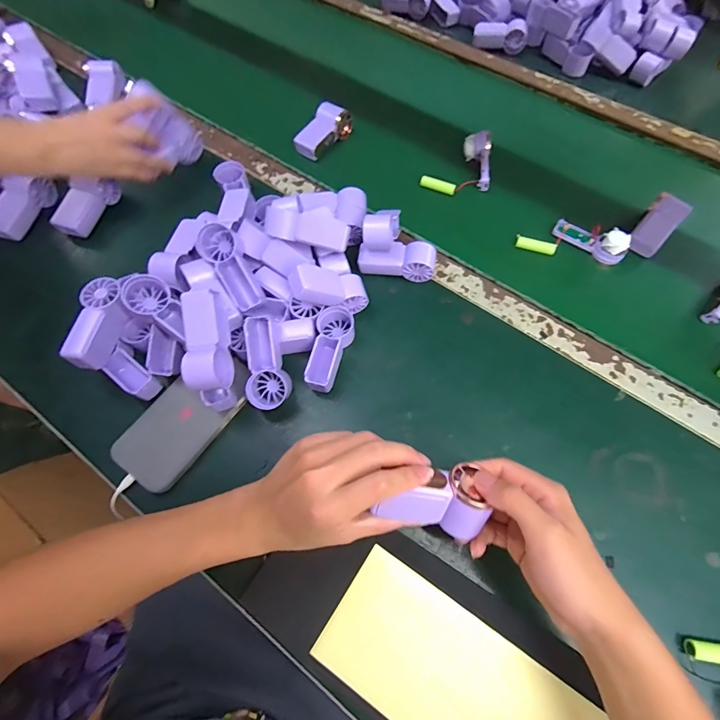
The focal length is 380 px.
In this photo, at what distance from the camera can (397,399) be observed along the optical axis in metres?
0.414

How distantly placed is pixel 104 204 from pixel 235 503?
467 mm

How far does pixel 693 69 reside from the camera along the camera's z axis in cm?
78.9

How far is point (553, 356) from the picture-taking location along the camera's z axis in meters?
0.426

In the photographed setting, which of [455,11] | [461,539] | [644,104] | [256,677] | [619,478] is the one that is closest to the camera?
[461,539]

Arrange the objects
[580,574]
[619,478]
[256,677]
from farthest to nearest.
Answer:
[256,677]
[619,478]
[580,574]

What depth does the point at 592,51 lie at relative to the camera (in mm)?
624

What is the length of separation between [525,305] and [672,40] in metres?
0.567

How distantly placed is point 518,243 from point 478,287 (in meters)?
0.095

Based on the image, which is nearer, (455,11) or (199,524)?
(199,524)

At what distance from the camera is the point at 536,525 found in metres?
0.241

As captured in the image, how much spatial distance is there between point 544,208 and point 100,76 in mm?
716

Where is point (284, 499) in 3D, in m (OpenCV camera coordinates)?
(-0.052, 0.098, 0.269)

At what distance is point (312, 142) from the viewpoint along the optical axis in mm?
575

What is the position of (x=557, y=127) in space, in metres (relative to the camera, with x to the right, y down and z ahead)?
(0.354, -0.414, 0.662)

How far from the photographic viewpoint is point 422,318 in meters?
0.455

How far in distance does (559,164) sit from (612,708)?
76.8 cm

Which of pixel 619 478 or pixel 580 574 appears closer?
pixel 580 574

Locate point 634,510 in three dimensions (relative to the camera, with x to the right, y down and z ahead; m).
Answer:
(0.269, 0.147, 0.354)

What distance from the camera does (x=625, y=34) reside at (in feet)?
2.029

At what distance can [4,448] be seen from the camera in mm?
1103

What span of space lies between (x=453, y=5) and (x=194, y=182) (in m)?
0.612

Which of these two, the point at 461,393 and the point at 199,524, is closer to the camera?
the point at 199,524
